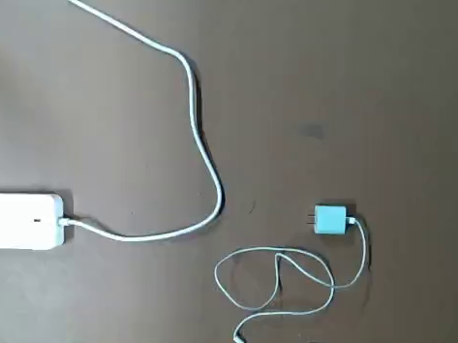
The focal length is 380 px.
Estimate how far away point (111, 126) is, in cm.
59.6
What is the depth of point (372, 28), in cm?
55.6
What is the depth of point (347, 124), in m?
0.573
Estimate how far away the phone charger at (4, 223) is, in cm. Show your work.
True size: about 8.7 cm
Opposite edges: (4, 194), (4, 248)
Size in the image = 248 - 194 = 54 px
Depth = focal length * true size / size in the image = 380 * 8.7 / 54 = 61.2 cm
